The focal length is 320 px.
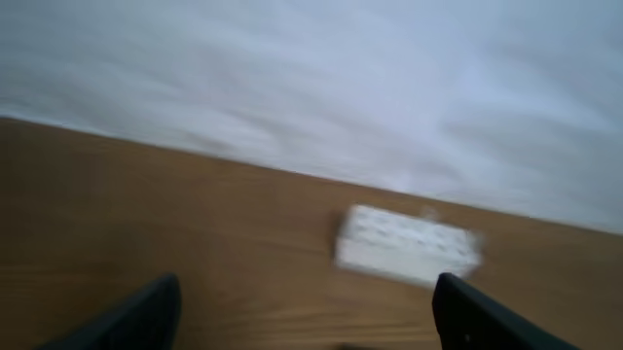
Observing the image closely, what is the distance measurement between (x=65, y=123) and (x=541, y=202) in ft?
3.076

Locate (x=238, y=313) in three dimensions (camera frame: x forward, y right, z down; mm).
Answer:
(407, -86, 179)

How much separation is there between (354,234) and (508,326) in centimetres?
36.8

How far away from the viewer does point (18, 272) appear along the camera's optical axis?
1.286 feet

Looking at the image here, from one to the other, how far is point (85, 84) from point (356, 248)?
0.516 m

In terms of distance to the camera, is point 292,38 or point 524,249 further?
point 524,249

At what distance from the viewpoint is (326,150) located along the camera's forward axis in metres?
0.580

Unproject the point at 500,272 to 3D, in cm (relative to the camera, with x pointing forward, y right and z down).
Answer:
(53.7, 33.5, 16.6)

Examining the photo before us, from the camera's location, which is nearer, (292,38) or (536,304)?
(292,38)

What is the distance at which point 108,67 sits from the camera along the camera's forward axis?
1.631ft

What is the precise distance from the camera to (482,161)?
570 mm

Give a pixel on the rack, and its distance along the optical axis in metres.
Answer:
[407,246], 0.434 metres

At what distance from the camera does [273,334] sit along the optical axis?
0.396 m

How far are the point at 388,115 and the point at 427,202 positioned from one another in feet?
0.715

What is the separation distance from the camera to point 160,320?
86 mm

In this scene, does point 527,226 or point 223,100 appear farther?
point 527,226

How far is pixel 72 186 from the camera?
1.637ft

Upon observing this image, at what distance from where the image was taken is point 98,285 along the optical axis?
1.307 feet
